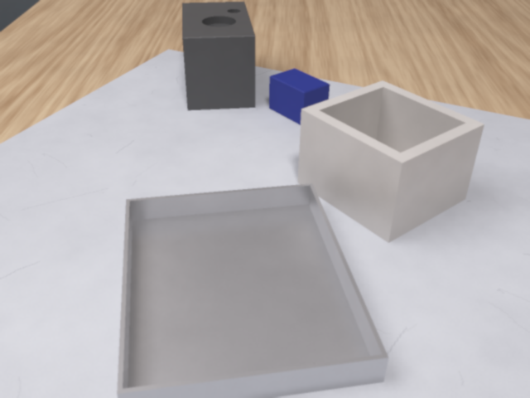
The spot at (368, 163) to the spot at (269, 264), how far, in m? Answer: 0.08 meters.
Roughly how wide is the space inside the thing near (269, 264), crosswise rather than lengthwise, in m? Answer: 0.10 meters.
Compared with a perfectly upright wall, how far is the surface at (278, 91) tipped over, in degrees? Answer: 0 degrees.
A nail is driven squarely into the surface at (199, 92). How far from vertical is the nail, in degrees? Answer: 90 degrees.
